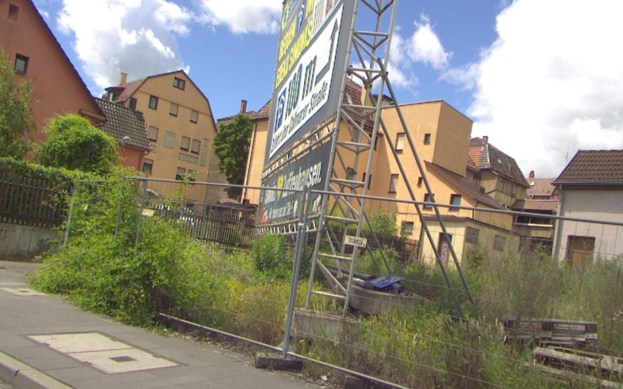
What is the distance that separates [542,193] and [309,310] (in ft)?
218

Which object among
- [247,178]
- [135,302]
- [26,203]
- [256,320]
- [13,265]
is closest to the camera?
[256,320]

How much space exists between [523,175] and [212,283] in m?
61.4

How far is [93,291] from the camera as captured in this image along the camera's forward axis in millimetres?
7951

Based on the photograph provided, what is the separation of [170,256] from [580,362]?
5.14 meters

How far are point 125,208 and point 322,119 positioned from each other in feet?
10.5

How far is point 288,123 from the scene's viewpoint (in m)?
10.9

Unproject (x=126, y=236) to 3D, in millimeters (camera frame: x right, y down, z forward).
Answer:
(-2785, 624, 8020)

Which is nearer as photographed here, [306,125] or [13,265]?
[306,125]

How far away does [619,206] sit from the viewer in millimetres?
17308

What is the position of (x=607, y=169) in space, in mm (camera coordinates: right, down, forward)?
(10766, -879, 18462)

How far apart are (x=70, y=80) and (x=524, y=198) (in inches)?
2029

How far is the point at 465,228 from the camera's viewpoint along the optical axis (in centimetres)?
2646

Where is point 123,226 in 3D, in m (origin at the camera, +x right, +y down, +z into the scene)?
(-2.87, 0.50, 8.18)

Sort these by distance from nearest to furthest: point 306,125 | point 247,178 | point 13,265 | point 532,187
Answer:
1. point 306,125
2. point 13,265
3. point 247,178
4. point 532,187

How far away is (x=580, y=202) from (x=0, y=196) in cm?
1832

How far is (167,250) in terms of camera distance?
7.32m

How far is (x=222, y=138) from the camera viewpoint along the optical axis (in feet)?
169

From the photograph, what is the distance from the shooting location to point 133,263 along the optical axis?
720cm

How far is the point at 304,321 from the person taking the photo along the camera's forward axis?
6.50 meters

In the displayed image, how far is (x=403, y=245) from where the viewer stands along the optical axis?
2748 centimetres

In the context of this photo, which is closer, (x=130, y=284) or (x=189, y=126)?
(x=130, y=284)

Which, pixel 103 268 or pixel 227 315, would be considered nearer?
pixel 227 315
